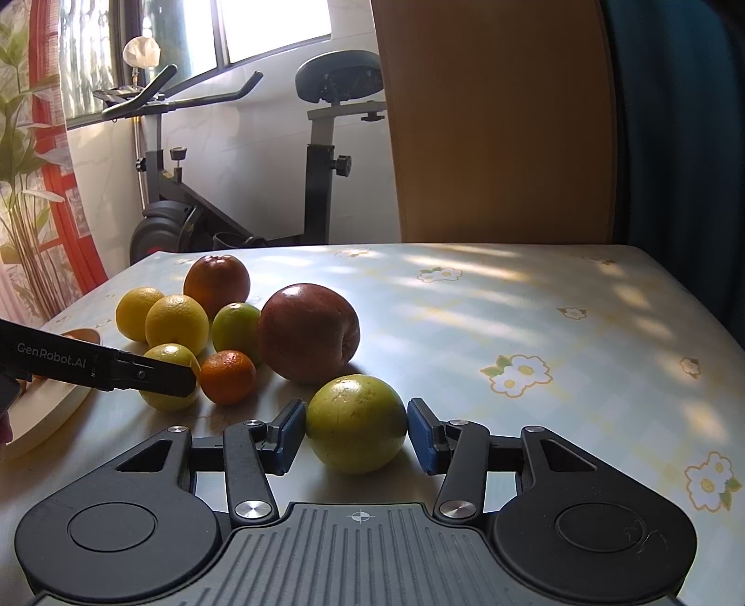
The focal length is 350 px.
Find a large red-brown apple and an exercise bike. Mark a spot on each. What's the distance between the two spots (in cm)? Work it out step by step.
Large red-brown apple: pixel (308, 327), depth ≈ 19.7 cm
Exercise bike: pixel (179, 222), depth ≈ 96.2 cm
Gap across the image ≈ 62.2 cm
Depth gap = 96.2 - 19.7 = 76.5 cm
Total distance = √(gap across the image² + depth gap²) = √(62.2² + 76.5²) = 98.6 cm
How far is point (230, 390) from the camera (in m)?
0.206
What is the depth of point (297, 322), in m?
0.199
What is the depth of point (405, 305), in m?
0.302
